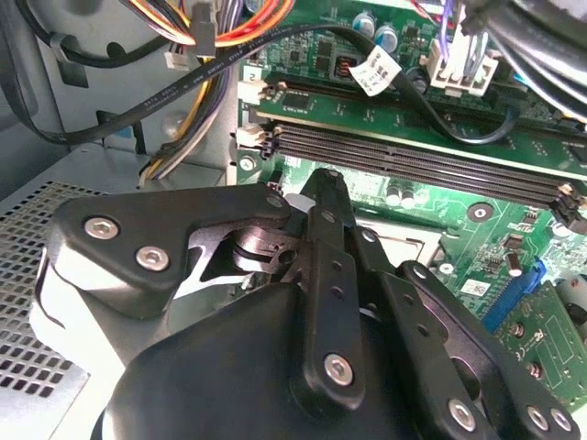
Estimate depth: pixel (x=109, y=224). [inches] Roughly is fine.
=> It's roughly 3 in from the lens.
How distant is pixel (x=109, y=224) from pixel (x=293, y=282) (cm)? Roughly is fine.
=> ~5 cm
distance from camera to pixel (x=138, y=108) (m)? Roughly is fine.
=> Roughly 0.16 m from the viewpoint.
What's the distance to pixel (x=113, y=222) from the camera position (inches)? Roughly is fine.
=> It's 3 in away.
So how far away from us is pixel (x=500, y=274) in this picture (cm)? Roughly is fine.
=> Roughly 20 cm from the viewpoint.
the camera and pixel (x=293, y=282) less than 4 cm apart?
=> No.
